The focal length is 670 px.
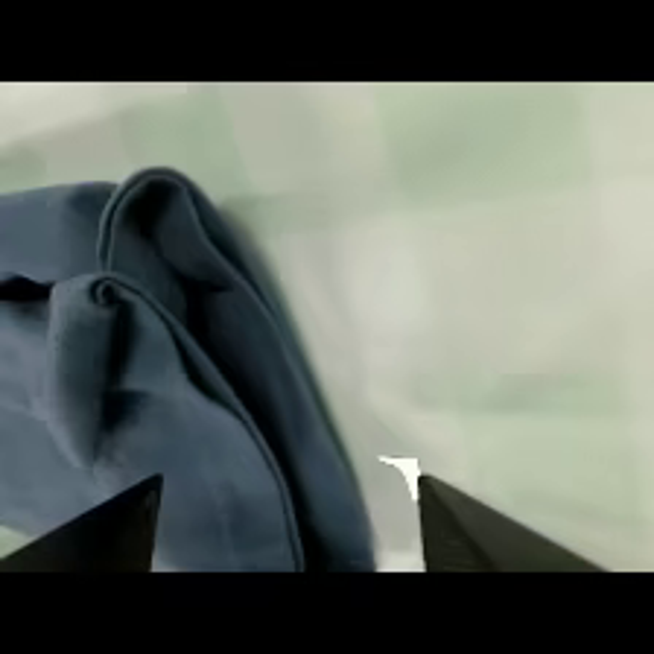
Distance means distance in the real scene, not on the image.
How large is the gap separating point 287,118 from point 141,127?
49 mm

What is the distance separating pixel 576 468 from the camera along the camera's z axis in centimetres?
16.5

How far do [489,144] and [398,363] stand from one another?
0.205 feet

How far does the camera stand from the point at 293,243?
0.177 m

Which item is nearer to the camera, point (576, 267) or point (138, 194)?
point (576, 267)

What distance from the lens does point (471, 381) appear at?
16.9cm

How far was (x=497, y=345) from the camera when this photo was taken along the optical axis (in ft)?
0.524

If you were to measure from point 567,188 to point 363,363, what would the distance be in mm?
72

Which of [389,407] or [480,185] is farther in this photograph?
[389,407]

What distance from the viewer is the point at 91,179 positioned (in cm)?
20.8

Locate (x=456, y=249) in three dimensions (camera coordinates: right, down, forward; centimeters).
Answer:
(3.9, -2.6, 15.3)

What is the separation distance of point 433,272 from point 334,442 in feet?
0.225

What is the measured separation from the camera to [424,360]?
174 mm

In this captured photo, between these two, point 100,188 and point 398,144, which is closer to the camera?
point 398,144

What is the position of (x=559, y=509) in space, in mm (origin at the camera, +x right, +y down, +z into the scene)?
(71, 38, 174)

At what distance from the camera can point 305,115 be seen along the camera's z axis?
15.6cm

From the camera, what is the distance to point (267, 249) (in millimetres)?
184

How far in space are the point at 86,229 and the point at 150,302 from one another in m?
0.031

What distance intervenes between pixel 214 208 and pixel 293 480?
8.7 cm

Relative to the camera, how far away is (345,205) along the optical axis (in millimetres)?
163

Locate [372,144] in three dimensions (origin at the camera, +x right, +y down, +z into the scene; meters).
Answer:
(0.020, -0.049, 0.151)
